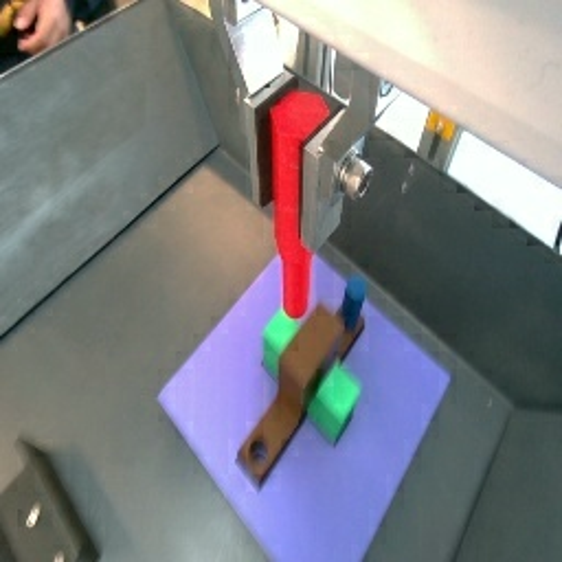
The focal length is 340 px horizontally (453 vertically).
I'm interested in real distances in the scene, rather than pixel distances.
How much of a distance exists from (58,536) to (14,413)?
5.34 inches

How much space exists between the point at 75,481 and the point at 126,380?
9.7 cm

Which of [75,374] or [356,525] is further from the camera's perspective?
[75,374]

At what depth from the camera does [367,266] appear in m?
0.49

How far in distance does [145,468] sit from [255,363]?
15.5 centimetres

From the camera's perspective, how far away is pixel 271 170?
5.47 inches

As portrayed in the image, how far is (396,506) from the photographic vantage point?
0.37 m

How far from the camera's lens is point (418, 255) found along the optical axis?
0.42 meters

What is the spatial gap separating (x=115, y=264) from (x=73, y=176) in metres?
0.11

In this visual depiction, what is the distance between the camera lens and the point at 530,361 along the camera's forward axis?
377 millimetres

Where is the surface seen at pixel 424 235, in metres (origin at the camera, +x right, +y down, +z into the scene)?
(0.180, -0.040, 0.409)

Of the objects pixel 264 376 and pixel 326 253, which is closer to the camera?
pixel 264 376

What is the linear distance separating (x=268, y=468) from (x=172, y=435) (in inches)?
5.35

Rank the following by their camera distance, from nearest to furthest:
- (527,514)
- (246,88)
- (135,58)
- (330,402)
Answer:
(246,88)
(330,402)
(527,514)
(135,58)

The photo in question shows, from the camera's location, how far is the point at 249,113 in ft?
0.41

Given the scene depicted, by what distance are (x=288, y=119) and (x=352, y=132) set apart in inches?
1.09

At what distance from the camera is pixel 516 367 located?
0.39m

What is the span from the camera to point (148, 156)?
1.802 feet

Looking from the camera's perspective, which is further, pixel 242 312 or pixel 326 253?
pixel 326 253

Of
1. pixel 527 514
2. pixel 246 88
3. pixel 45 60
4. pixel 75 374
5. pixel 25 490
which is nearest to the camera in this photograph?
pixel 246 88

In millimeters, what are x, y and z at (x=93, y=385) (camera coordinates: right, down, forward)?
(-229, 99, 429)

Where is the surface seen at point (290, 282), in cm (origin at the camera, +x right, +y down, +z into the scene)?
(0.8, 0.0, 16.7)

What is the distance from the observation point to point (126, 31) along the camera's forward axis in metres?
0.53
